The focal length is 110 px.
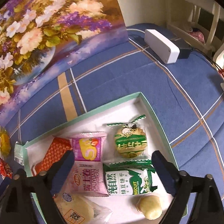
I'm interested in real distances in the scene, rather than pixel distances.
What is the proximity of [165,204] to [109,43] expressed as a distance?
0.401 m

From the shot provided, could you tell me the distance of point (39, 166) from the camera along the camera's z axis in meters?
0.160

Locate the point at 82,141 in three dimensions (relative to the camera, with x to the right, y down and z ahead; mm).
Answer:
(-44, 43, 151)

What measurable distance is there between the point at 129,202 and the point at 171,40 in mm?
366

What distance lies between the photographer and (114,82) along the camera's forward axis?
0.221 meters

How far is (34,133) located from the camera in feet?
0.723

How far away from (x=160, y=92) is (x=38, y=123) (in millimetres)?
298

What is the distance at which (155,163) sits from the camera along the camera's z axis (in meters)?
0.089

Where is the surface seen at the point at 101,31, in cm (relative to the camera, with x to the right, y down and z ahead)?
(-2.9, -22.0, 22.3)

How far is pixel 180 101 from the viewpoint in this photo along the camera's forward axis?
0.583 feet

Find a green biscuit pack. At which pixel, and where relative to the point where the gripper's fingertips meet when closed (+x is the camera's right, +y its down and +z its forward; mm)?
[127, 182], offset (21, 51, -3)

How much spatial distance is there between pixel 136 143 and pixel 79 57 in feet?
0.870

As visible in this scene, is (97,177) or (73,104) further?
(73,104)

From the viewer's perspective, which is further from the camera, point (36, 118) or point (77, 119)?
point (36, 118)

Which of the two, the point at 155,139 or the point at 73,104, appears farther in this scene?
the point at 73,104

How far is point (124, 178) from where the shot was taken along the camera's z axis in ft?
0.414

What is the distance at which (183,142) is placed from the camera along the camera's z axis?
0.493ft

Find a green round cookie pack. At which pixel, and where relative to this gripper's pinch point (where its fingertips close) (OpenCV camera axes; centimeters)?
(130, 140), offset (2.6, -0.6, 2.3)

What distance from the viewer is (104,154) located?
0.168m
